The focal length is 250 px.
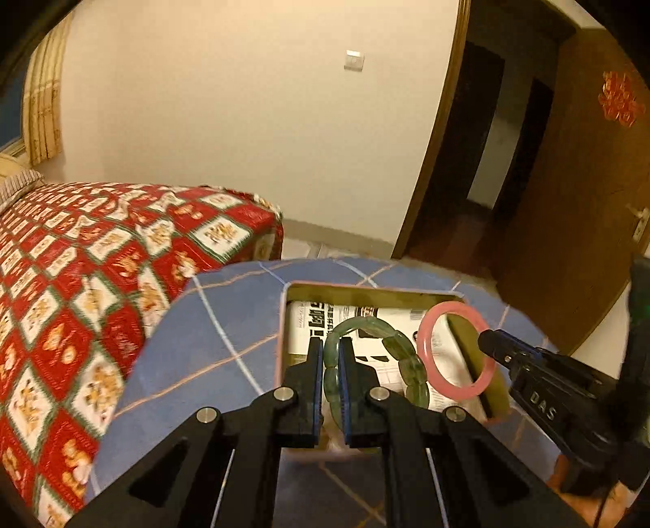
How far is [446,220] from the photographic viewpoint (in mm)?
2202

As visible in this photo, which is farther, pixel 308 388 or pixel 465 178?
pixel 465 178

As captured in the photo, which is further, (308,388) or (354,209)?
(354,209)

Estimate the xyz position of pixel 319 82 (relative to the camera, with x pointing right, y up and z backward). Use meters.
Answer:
(-0.040, 0.931, -0.910)

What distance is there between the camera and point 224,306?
0.239 m

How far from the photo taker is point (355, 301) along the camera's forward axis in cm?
25.1

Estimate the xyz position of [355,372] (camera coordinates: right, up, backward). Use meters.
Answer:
(0.011, -0.037, -0.095)

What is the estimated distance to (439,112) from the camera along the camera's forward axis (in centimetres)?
90.6

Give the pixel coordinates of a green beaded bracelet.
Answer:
(389, 345)

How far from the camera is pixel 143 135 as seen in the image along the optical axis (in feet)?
3.566

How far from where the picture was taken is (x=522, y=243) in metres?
1.217

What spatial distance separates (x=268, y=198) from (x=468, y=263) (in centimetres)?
143.6

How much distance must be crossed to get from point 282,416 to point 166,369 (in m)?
0.163

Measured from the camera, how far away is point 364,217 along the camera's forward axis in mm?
1347

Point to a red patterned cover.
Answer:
(81, 264)

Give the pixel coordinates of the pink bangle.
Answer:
[458, 348]

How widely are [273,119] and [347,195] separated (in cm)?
56.5

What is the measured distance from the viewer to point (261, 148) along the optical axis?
45.42 inches

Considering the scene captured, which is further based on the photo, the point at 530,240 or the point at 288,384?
the point at 530,240

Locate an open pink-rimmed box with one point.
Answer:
[280, 325]

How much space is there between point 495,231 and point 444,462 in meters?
2.945

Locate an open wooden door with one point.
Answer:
[568, 203]
